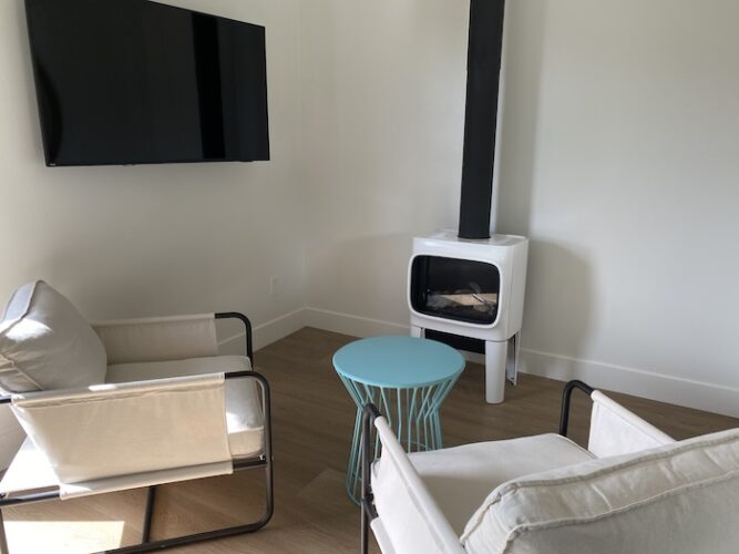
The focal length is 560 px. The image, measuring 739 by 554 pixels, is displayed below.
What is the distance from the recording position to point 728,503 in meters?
0.94

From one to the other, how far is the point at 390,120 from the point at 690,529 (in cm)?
292

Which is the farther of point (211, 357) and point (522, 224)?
point (522, 224)

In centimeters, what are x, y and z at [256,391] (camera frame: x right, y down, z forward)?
(-44, 45, 218)

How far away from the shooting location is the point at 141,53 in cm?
247

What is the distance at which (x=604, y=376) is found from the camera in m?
3.13

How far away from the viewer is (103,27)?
7.57 ft

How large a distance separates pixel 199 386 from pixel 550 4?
8.35 feet

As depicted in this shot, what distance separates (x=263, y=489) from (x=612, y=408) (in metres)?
1.39

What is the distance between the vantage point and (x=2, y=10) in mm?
2107

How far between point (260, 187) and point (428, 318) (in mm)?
1336

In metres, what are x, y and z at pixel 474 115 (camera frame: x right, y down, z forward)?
(0.54, -0.83, 2.87)

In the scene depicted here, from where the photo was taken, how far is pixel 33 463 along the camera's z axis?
5.96ft

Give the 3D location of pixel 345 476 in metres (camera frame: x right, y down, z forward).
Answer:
(-0.10, 0.83, 2.33)

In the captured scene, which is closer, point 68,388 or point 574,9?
point 68,388

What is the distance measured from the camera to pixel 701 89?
8.68 ft

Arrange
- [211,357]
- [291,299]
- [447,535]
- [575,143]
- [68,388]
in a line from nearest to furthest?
1. [447,535]
2. [68,388]
3. [211,357]
4. [575,143]
5. [291,299]

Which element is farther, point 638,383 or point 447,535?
point 638,383

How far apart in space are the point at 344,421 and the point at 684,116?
2.23m

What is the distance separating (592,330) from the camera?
3125 millimetres

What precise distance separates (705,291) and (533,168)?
1.07 m

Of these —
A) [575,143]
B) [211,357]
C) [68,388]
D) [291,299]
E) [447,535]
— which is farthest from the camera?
[291,299]

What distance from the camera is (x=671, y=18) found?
104 inches
